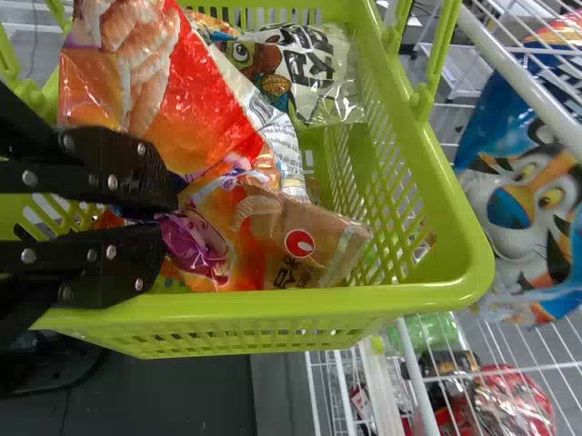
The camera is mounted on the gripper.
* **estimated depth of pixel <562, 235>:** 34 cm
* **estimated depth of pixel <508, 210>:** 38 cm
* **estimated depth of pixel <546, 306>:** 38 cm
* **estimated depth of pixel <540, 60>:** 36 cm
